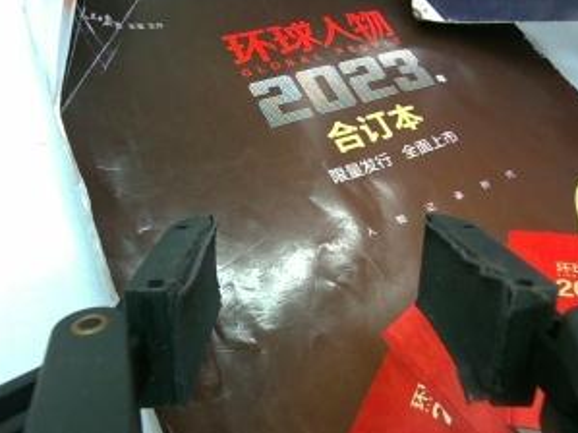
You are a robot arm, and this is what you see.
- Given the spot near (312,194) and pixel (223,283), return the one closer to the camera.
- Pixel (223,283)
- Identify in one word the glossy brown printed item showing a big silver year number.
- Magazine
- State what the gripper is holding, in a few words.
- Nothing
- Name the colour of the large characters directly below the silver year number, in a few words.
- Yellow
